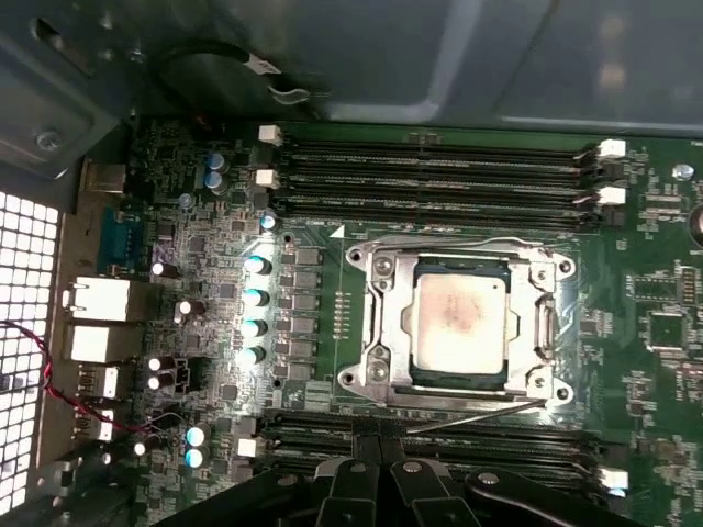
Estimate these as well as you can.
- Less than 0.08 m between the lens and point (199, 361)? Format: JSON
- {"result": false}
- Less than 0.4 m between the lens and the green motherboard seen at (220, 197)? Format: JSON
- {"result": true}
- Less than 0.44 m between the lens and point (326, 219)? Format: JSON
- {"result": true}
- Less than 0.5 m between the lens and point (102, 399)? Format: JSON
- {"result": true}
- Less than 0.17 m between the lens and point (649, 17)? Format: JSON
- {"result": true}
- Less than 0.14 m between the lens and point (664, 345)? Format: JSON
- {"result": false}
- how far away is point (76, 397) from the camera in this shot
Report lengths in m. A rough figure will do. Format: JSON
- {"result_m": 0.18}
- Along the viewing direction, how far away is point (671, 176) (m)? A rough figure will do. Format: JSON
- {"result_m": 0.20}
